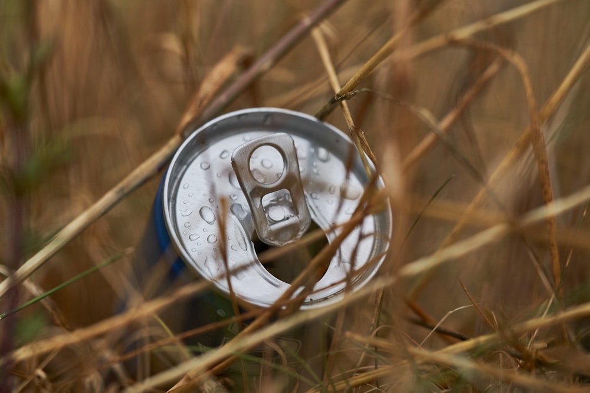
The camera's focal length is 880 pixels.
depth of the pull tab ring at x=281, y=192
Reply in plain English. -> About 20.5 cm from the camera.
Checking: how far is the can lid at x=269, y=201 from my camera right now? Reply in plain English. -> It's about 20.4 cm away.
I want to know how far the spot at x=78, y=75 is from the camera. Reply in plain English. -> The spot at x=78, y=75 sits about 27.6 cm away.
